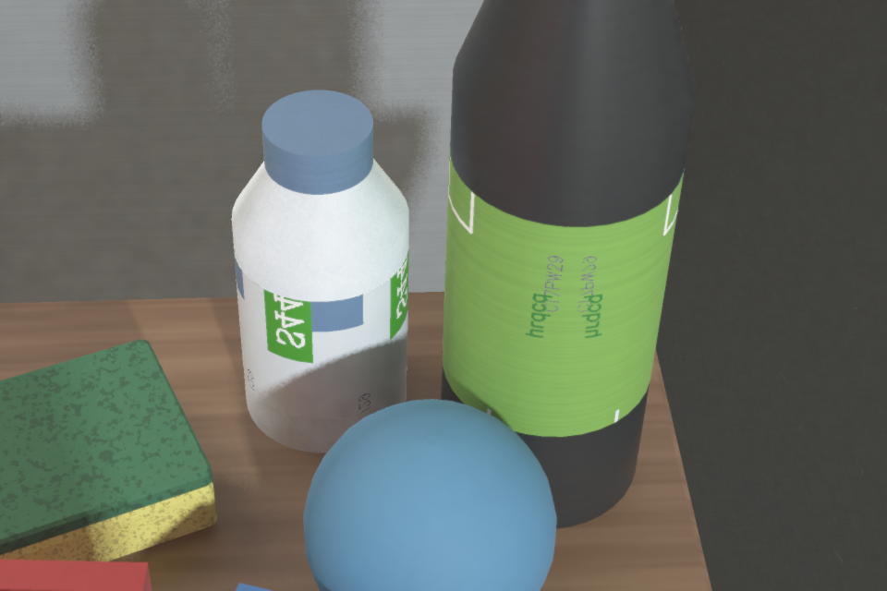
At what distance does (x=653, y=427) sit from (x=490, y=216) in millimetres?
129

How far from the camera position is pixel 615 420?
0.447 metres

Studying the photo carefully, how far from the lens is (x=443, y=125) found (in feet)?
2.929

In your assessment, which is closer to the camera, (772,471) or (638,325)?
(638,325)

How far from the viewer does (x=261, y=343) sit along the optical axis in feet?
1.535

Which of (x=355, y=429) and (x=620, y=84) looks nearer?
(x=620, y=84)

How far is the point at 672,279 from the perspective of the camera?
1.931m

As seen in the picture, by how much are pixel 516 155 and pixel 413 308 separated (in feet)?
0.531

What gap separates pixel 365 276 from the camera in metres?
0.447

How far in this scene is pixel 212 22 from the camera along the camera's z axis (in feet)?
2.750

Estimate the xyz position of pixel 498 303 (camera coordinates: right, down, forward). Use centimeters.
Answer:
(1.4, 0.2, 41.6)

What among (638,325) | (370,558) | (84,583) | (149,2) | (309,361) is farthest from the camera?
(149,2)

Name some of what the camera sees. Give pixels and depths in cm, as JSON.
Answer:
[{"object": "bottle", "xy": [321, 273], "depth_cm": 44.1}]

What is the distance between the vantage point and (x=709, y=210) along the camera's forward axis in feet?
6.656

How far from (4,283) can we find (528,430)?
58.1cm

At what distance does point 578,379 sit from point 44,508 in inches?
5.86

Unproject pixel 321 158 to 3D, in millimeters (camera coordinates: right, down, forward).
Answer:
(-32, -36, 427)

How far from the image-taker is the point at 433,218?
93.8 centimetres
